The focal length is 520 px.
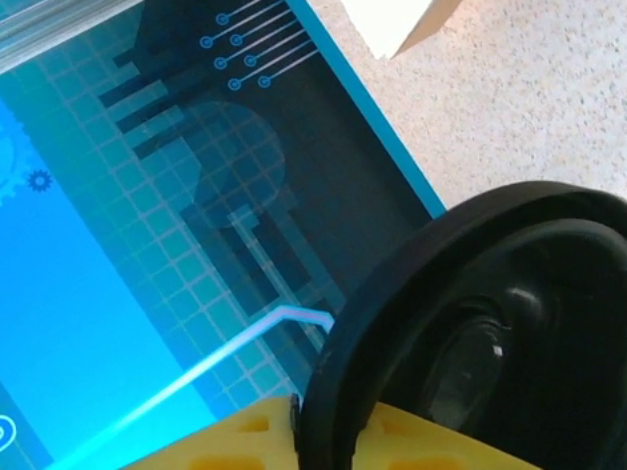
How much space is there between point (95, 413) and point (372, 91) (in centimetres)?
55.4

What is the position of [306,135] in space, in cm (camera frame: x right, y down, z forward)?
(-1.0, -14.6, 76.1)

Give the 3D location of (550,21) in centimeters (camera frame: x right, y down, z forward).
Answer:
(17.4, -15.7, 37.8)

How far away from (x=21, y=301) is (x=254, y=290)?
30.2 cm

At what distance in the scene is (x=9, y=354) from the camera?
2.187 ft

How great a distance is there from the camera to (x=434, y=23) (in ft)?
1.499

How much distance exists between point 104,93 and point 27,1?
0.143 m

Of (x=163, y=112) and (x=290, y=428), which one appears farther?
(x=163, y=112)

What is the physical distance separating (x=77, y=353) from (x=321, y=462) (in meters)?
0.694

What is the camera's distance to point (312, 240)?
0.744 m

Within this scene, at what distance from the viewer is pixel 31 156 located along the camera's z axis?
2.284 ft

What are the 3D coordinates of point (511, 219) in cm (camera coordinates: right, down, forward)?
(2.9, -0.2, 7.6)

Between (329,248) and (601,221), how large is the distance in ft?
2.187

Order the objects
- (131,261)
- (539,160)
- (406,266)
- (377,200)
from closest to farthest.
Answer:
(406,266), (539,160), (131,261), (377,200)

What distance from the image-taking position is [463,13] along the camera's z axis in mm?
452

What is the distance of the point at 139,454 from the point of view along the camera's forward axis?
677mm

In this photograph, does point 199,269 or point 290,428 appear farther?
point 199,269

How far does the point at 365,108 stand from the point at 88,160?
1.289ft

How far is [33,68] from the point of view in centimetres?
70.7

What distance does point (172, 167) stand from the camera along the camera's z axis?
72.5 cm

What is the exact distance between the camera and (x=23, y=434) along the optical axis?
2.161 ft

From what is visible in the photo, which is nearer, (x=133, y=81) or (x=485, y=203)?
(x=485, y=203)

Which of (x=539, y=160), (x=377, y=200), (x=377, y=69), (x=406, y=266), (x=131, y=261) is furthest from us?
(x=377, y=200)
